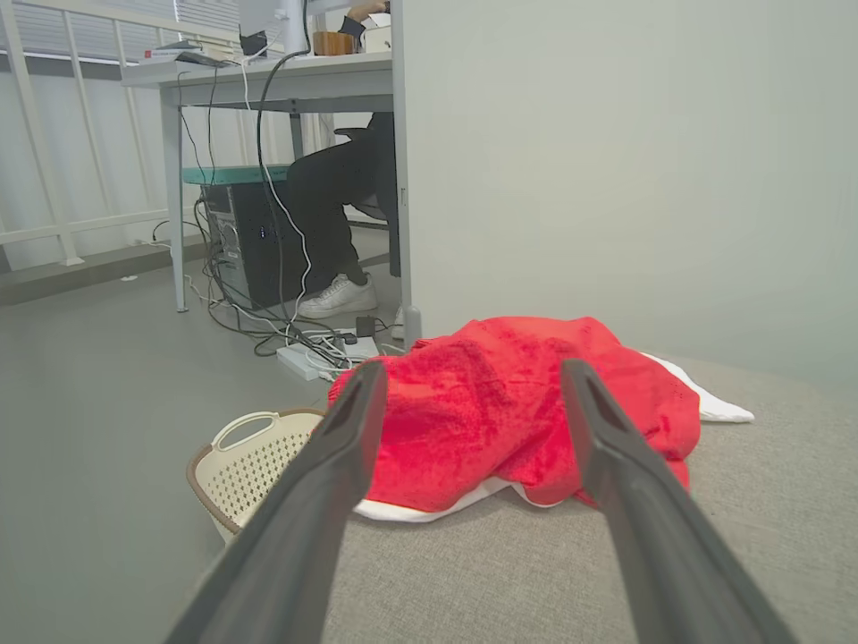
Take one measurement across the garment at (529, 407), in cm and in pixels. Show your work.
Actual size: about 12.3 cm
Edge pixels: (523, 318), (536, 504)
Size in pixels = sqrt((536 - 523)^2 + (504 - 318)^2) = 186 px
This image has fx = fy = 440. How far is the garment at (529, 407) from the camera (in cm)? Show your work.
Distance = focal length * actual size / size in pixels = 440 * 12.3 / 186 = 29.1 cm
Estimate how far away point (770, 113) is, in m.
0.621
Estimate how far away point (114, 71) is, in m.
1.879
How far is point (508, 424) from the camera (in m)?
0.281
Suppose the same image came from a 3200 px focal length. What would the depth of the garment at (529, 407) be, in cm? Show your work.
Distance = focal length * actual size / size in pixels = 3200 * 12.3 / 186 = 211.6 cm
